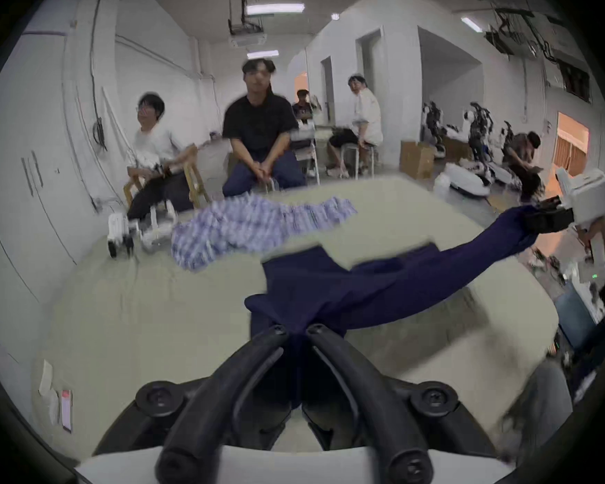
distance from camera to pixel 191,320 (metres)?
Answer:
0.420 m
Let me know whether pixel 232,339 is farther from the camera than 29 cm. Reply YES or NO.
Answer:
YES
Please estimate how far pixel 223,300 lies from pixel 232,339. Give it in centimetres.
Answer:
12.0 cm
